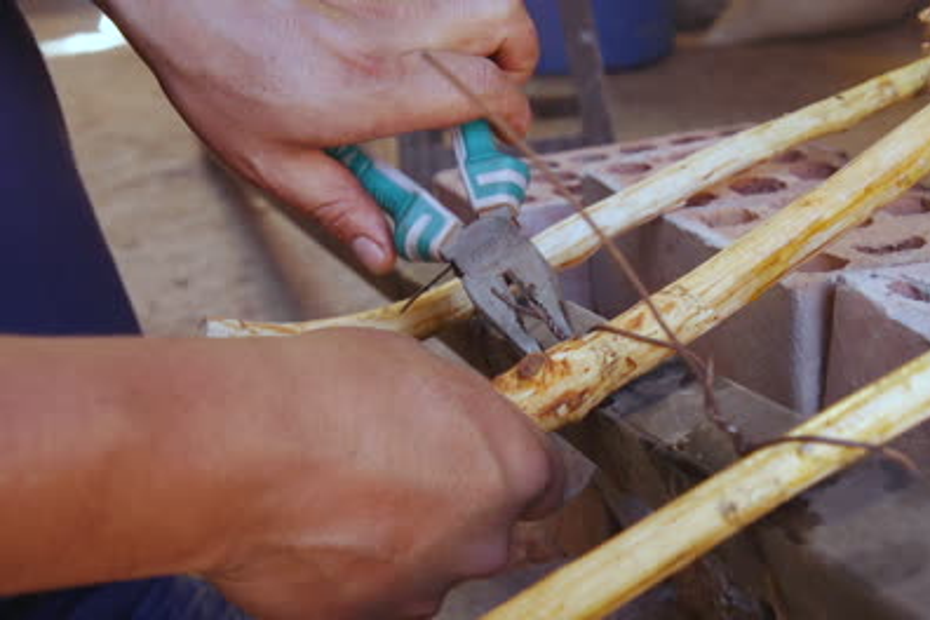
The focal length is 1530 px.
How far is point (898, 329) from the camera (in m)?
0.719
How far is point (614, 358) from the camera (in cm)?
66.3
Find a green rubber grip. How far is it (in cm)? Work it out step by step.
Pixel: (402, 205)
Endpoints: (344, 146), (445, 259)
Span in the image = √((445 − 344)² + (259 − 146)²) = 152 px
Actual span ≈ 7.1 cm
Distance from the camera = focal length × actual span ÷ span in the image = 1530 × 7.1 ÷ 152 = 71.5 cm
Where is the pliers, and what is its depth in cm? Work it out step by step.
Pixel: (477, 243)
Endpoints: (358, 146), (569, 337)
Span in the image = √((569 − 358)² + (337 − 146)²) = 285 px
Actual span ≈ 13.1 cm
Distance from the camera = focal length × actual span ÷ span in the image = 1530 × 13.1 ÷ 285 = 70.3 cm
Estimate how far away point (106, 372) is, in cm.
53.7
